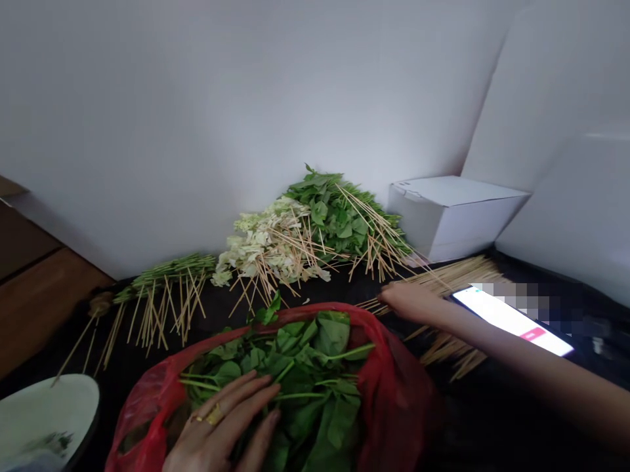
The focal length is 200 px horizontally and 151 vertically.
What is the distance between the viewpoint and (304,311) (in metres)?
0.360

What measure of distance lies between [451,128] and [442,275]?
561 mm

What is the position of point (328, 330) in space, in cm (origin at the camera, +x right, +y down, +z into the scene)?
(2.2, 19.6, 31.9)

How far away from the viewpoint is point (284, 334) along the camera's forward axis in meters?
0.315

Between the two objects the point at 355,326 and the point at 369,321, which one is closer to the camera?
the point at 369,321

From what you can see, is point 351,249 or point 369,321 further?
point 351,249

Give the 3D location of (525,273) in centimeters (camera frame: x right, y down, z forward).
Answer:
(44.6, 10.5, 43.9)

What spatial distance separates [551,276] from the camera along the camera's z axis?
40.4cm

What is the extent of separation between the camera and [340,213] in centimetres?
52.4

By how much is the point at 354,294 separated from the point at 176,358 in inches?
13.84

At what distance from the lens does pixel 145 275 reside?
0.533 m

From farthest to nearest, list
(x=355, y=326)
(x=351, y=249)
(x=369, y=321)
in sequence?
(x=351, y=249)
(x=355, y=326)
(x=369, y=321)

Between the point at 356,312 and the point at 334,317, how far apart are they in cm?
4.0

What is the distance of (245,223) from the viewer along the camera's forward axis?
53.7 cm

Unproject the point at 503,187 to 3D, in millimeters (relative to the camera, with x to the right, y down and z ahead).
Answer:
(429, -147, 477)

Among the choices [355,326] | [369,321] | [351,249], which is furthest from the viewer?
[351,249]

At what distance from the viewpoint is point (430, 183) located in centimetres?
57.9

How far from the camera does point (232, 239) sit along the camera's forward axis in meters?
0.570

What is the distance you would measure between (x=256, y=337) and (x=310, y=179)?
0.470 m

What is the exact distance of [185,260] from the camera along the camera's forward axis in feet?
1.828

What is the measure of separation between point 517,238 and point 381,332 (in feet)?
1.471

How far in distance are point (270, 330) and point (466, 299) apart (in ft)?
1.234
